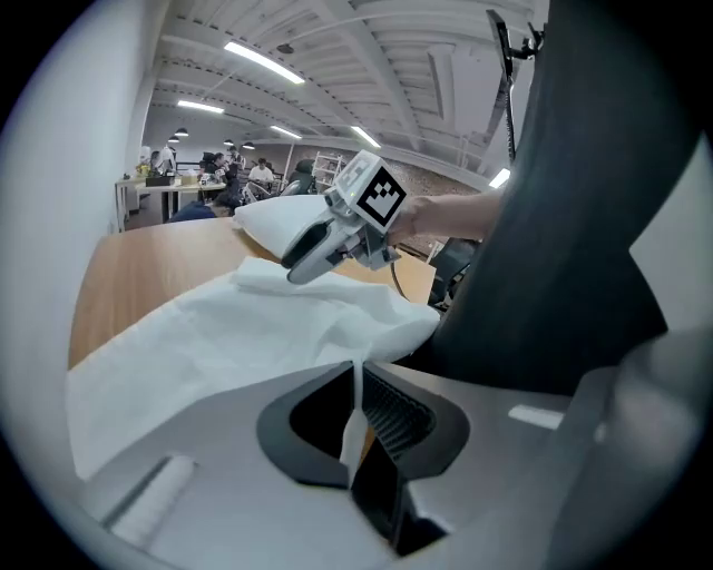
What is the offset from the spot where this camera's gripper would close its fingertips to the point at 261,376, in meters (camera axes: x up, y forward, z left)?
(-0.045, 0.037, 0.104)

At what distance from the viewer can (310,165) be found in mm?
1657

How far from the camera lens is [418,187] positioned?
4268 millimetres

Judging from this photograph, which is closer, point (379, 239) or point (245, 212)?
point (379, 239)

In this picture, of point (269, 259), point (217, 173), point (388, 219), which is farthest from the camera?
point (217, 173)

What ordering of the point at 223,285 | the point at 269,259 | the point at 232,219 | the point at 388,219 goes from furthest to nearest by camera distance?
the point at 232,219, the point at 269,259, the point at 223,285, the point at 388,219

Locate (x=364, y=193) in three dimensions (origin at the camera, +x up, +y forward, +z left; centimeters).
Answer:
(9.6, 16.9, -1.1)

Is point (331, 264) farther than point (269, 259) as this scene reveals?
No

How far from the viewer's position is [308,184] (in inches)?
63.48

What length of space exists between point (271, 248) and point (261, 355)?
32.8 cm

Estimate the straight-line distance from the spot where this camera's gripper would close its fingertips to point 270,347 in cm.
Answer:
15.7

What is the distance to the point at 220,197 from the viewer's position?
1043 millimetres

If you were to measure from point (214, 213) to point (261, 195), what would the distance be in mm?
877

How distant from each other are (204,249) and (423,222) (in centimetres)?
50.7

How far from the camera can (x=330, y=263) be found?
0.223 meters

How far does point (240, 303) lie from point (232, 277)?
0.246 feet

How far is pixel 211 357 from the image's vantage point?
6.45 inches

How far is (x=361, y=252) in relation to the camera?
24.2 cm

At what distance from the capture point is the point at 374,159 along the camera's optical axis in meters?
0.160

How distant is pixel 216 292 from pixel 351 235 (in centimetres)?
24.9

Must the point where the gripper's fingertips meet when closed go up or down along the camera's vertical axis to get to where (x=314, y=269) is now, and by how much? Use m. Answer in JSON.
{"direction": "up", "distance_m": 0.069}

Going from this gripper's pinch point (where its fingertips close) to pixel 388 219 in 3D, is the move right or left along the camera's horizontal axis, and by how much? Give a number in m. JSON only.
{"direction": "right", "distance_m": 0.034}

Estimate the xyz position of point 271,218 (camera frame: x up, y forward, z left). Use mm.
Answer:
(189, 453, 247)

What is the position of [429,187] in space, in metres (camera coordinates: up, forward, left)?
(2.672, 4.139, -2.117)

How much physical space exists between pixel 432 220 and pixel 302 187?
178.6 cm

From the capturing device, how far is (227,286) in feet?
0.872

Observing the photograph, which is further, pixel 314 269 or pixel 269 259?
pixel 269 259
